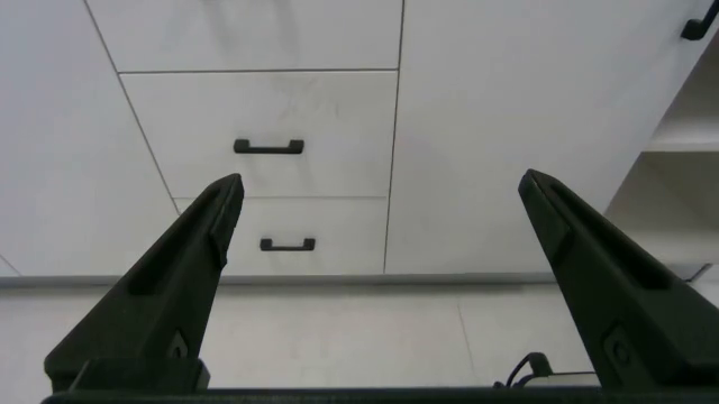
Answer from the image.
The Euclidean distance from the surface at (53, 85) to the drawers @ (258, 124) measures 27.9 centimetres.
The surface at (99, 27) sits 45.2 centimetres from the camera.
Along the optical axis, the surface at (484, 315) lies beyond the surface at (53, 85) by 29.7 centimetres.
